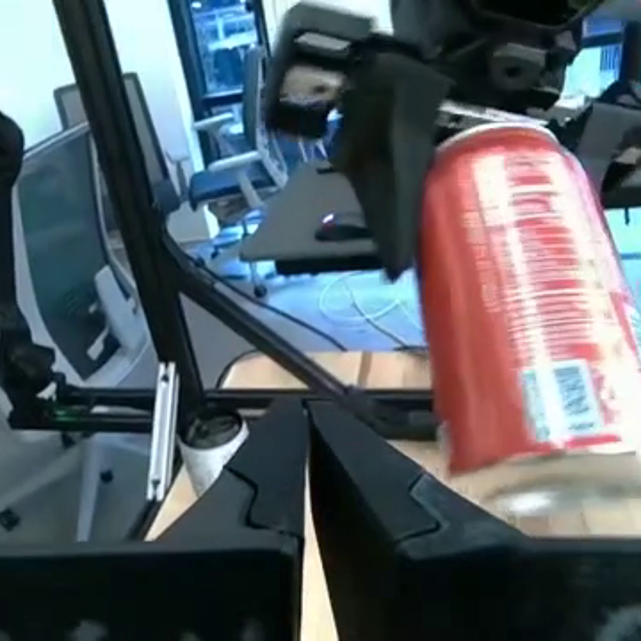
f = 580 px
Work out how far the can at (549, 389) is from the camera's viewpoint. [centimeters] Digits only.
15.2
